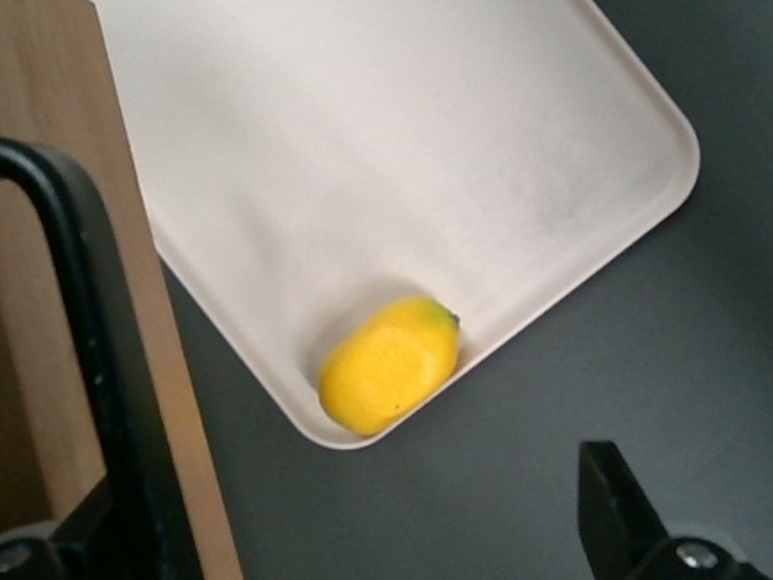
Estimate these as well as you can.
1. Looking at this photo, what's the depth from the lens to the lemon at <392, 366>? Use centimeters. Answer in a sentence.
From the lens, the lemon at <392, 366> is about 34.3 centimeters away.
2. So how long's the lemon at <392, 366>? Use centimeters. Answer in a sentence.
From one end to the other, the lemon at <392, 366> is roughly 8.3 centimeters.
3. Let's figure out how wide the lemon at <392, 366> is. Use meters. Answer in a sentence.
The lemon at <392, 366> is roughly 0.048 meters across.
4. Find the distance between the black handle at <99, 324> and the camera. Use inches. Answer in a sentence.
Measured from the camera, the black handle at <99, 324> is 4.4 inches away.
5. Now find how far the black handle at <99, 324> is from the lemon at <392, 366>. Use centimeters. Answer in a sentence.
From the lemon at <392, 366> to the black handle at <99, 324> it is 24.3 centimeters.
